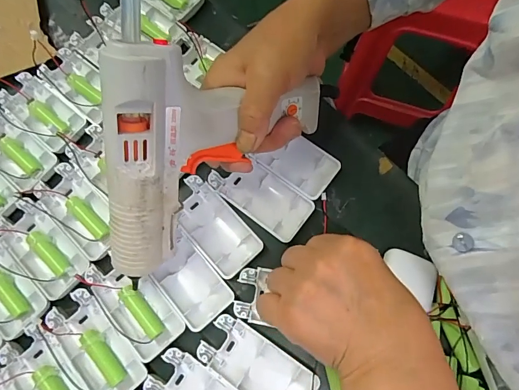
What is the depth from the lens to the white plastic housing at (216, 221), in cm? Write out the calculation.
Edge pixels: (183, 179), (255, 257)
True span across the view: about 9.6 cm
Apparent span = sqrt((255 - 183)^2 + (257 - 179)^2) = 106 px
Focal length: about 380 px
Distance = focal length * true span / apparent span = 380 * 9.6 / 106 = 34.4 cm
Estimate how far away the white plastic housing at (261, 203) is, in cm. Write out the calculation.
Edge pixels: (211, 171), (296, 234)
True span across the view: about 9.7 cm
Apparent span = sqrt((296 - 211)^2 + (234 - 171)^2) = 106 px
Distance = focal length * true span / apparent span = 380 * 9.7 / 106 = 34.8 cm
